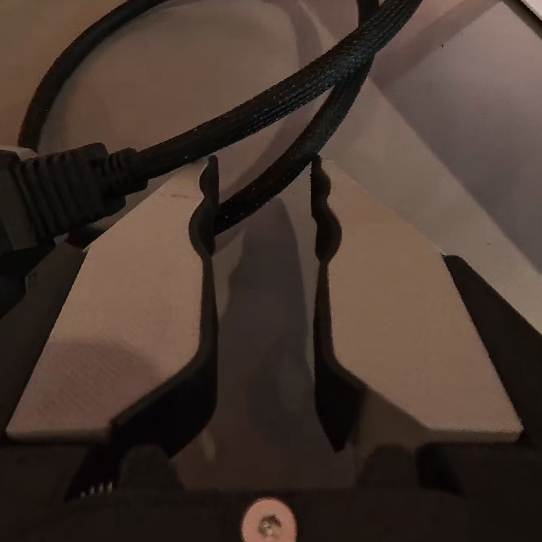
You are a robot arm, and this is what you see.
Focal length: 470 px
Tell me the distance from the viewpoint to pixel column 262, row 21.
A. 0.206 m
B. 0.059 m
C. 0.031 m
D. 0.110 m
A.
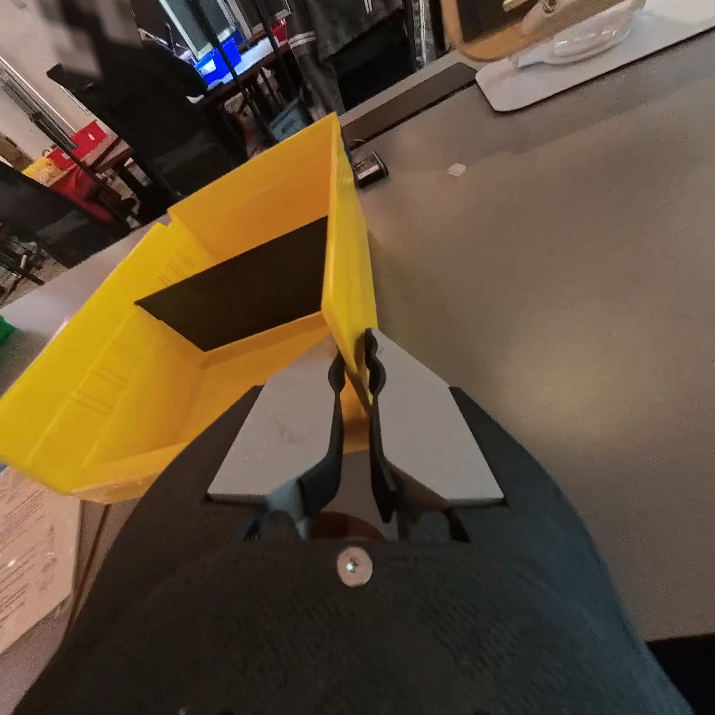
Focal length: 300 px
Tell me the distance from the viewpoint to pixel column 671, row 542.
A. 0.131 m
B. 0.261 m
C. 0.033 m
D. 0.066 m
A.
